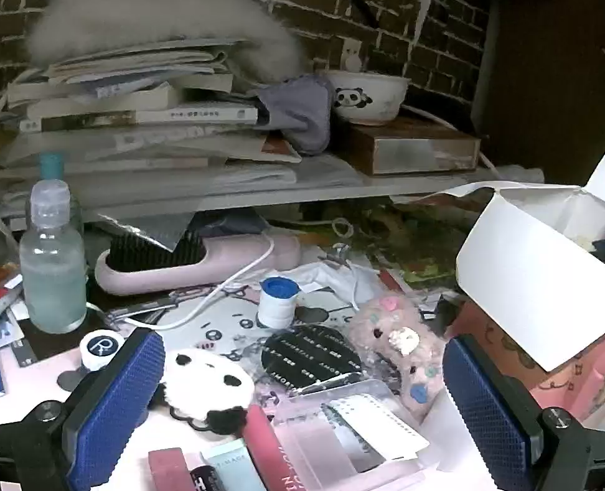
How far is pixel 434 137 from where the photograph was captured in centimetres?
42.1

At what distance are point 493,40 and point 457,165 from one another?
1.816 feet

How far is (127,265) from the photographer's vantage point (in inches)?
11.00

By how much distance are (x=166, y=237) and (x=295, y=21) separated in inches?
20.48

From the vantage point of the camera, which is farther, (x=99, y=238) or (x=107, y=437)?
(x=99, y=238)

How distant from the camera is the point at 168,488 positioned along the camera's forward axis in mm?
141

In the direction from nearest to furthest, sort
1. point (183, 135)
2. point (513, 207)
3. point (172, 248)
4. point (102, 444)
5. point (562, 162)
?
1. point (102, 444)
2. point (513, 207)
3. point (172, 248)
4. point (183, 135)
5. point (562, 162)

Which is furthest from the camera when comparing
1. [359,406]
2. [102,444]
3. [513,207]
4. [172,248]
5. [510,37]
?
[510,37]

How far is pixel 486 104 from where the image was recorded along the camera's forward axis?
2.577 feet

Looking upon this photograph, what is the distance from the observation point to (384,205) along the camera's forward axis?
1.666ft

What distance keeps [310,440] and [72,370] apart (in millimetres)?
155

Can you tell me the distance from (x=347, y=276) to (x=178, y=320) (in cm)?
17.1

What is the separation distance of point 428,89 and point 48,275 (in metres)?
0.808

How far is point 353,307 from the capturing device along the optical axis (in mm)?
342

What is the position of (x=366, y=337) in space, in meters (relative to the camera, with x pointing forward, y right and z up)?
(0.277, 0.048, -0.069)

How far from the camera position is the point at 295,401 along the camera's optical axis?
230mm

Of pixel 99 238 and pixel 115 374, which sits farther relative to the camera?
pixel 99 238

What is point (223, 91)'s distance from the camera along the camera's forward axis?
42.4cm

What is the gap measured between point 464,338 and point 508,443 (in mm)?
40

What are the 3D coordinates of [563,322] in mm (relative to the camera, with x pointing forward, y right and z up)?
(177, 147, -45)

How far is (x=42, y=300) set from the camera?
212 millimetres

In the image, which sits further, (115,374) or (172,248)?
(172,248)

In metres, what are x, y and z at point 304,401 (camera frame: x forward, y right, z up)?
(0.232, 0.002, -0.100)
